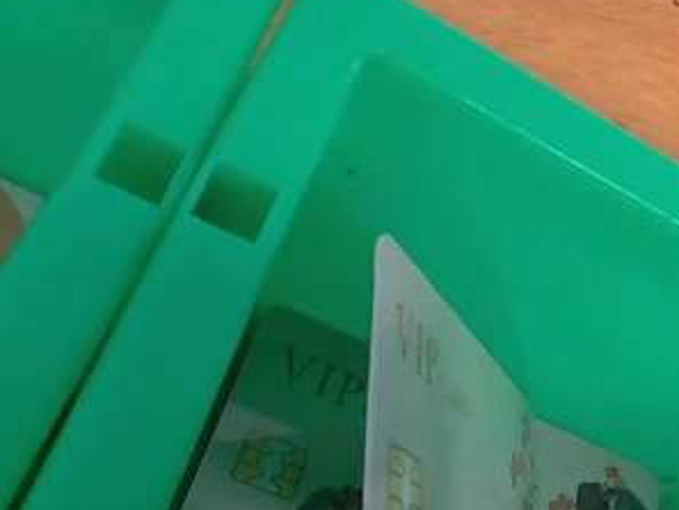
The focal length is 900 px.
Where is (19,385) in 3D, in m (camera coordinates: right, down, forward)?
(-0.026, 0.011, 0.079)

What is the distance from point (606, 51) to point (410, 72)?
5.61 inches

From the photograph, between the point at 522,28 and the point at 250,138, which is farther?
the point at 522,28

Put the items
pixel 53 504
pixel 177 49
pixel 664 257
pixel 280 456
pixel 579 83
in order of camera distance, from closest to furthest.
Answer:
pixel 53 504, pixel 177 49, pixel 664 257, pixel 280 456, pixel 579 83

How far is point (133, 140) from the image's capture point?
3.61 inches

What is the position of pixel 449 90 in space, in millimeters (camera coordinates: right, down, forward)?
(13, -20, 106)

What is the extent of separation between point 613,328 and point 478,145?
44mm

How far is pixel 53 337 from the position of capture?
81 millimetres

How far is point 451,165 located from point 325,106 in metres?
0.03

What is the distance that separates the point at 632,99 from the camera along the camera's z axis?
22.5 cm

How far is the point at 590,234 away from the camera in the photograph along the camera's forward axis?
0.392 feet

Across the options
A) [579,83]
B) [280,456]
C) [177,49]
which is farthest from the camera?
[579,83]

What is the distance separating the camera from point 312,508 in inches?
3.52

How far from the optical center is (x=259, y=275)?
89mm

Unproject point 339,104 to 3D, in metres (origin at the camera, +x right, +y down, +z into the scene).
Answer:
(0.000, -0.017, 0.100)

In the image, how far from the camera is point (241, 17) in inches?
3.96

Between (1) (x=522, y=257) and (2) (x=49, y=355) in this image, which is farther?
(1) (x=522, y=257)

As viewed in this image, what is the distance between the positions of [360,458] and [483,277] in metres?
0.04

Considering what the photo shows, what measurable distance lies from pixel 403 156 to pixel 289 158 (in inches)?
1.08

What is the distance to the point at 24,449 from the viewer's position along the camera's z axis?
0.08 metres

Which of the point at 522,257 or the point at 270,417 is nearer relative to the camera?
the point at 522,257

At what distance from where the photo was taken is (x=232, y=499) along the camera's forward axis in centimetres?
15.3

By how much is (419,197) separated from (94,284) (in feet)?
0.17
